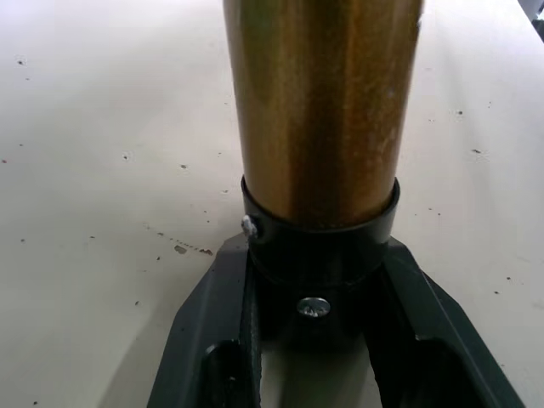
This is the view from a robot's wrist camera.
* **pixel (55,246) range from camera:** 10.1 centimetres
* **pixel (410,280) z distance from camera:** 6.6 centimetres
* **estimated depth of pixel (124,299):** 8.9 centimetres
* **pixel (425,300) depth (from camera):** 6.2 centimetres
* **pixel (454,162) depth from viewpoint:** 13.2 centimetres
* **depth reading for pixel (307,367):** 8.0 centimetres
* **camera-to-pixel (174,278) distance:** 9.4 centimetres
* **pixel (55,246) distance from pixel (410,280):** 10.0 centimetres
